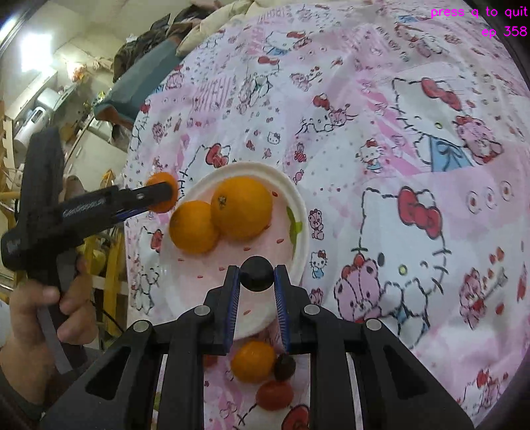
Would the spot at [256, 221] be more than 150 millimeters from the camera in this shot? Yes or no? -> Yes
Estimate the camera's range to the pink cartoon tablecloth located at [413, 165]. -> About 134 millimeters
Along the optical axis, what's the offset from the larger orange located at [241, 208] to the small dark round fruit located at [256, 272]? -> About -65 millimeters
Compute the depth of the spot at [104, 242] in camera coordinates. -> About 1735 millimeters
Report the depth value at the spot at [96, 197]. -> About 109 millimeters
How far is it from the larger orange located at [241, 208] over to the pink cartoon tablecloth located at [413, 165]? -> About 162 millimeters
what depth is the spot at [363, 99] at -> About 185 millimeters
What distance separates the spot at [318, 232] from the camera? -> About 176 millimeters
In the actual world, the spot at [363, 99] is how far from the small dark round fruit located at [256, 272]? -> About 223 millimeters
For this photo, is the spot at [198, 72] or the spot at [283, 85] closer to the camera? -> The spot at [283, 85]
